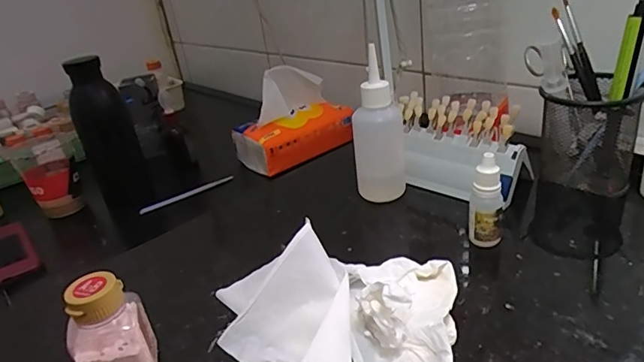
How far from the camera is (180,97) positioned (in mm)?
1100

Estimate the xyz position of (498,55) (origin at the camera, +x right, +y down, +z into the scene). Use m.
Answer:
(0.197, -0.140, 0.531)

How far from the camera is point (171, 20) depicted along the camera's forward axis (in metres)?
1.25

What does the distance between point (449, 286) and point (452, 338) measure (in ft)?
0.11

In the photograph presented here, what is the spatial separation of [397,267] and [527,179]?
198 millimetres

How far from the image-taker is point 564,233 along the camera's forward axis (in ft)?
1.68

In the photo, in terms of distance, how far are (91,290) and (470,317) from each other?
240 mm

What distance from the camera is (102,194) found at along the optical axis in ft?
2.39

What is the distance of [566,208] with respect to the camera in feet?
1.68

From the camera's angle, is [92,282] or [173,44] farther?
[173,44]

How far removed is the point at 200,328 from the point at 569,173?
373 mm

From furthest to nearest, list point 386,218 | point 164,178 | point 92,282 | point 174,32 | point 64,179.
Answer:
point 174,32 > point 164,178 > point 64,179 > point 386,218 > point 92,282

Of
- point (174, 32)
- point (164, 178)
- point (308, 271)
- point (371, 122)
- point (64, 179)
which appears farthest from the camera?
point (174, 32)

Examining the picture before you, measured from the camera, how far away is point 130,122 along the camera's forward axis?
0.79 m

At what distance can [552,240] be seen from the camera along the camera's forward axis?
1.697 ft

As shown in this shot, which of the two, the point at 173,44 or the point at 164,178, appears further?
the point at 173,44

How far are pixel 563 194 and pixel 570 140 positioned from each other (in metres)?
0.07

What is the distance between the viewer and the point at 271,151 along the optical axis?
2.257 ft

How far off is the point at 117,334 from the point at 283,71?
1.615ft

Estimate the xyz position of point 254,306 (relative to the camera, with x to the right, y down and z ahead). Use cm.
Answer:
(-4.7, 8.6, 32.5)

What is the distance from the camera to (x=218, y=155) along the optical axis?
0.81 metres

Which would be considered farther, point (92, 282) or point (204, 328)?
point (204, 328)

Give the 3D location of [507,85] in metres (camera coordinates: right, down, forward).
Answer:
(0.211, -0.109, 0.540)
